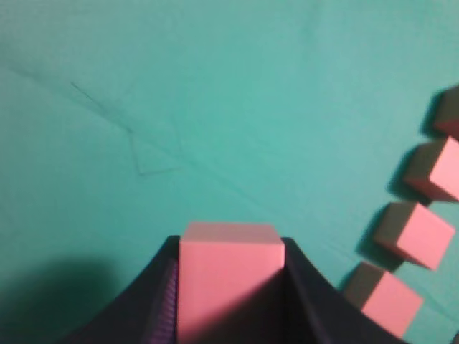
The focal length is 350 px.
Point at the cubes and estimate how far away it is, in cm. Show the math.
Location: (415, 233)
Endpoints: (400, 257), (426, 208)
Size in the image = sqrt((426 - 400)^2 + (257 - 208)^2) = 55 px
Actual size ≈ 3.8 cm
Distance = focal length * actual size / size in the image = 350 * 3.8 / 55 = 24.2 cm
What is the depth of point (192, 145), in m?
0.24
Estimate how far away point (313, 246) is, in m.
0.24
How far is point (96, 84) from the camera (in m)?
0.23
